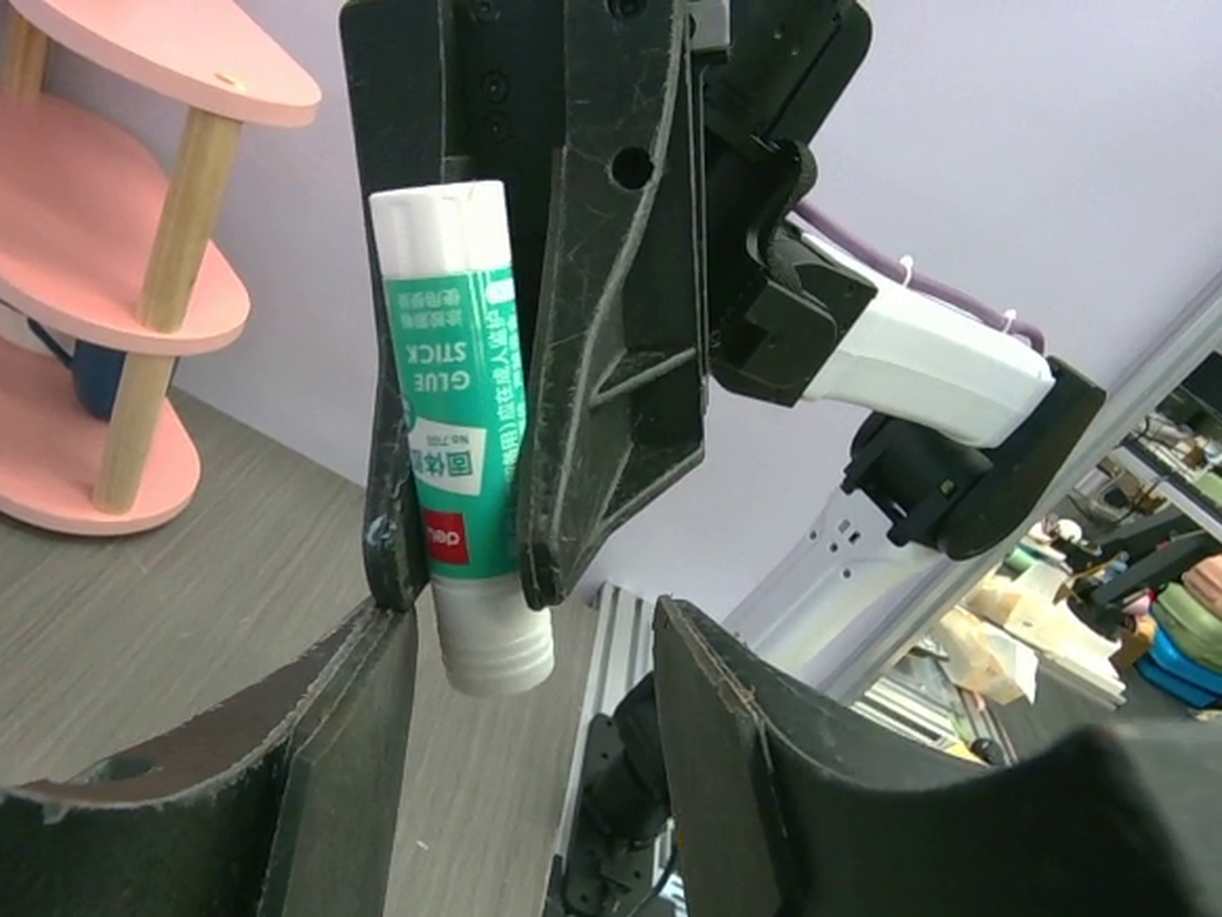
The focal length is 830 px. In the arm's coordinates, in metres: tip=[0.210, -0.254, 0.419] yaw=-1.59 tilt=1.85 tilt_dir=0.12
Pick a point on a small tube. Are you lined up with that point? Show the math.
Small tube: pixel (444, 240)
Where the gripper would land if lowered vertically: (532, 610)
Offset right in the image ≈ -0.039 m
Offset up in the image ≈ 0.000 m
Image right, in the arm's axes = (cos(yaw), sin(yaw)) = (cos(-1.59), sin(-1.59)) = (-0.019, -1.000)
Image up, in the arm's axes = (-sin(yaw), cos(yaw)) = (1.000, -0.019)
Move = offset right × image right + offset up × image up = -0.039 × (-0.019, -1.000) + 0.000 × (1.000, -0.019) = (0.001, 0.039) m
Target = tip + move = (0.210, -0.254) + (0.001, 0.039) = (0.211, -0.215) m
Distance to move = √(0.001² + 0.039²) = 0.039 m
Lined up (within 0.02 m)? 0.039 ≥ 0.02, so no
